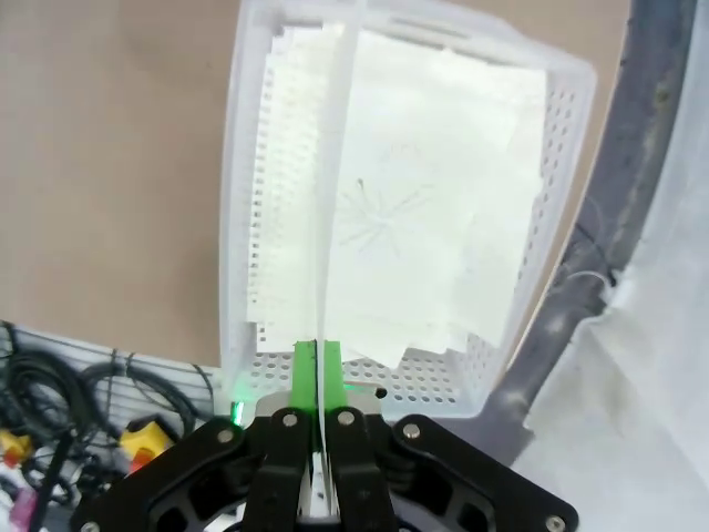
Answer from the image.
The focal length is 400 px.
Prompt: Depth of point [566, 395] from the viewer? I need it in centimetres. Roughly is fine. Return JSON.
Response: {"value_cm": 144}

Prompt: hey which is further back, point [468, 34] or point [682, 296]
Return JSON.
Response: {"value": "point [682, 296]"}

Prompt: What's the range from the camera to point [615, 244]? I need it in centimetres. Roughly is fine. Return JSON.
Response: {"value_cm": 130}

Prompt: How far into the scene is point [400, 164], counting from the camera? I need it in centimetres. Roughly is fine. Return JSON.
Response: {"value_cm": 26}

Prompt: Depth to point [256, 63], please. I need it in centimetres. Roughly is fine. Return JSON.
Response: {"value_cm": 21}

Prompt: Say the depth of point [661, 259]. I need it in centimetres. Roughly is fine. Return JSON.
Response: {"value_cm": 111}

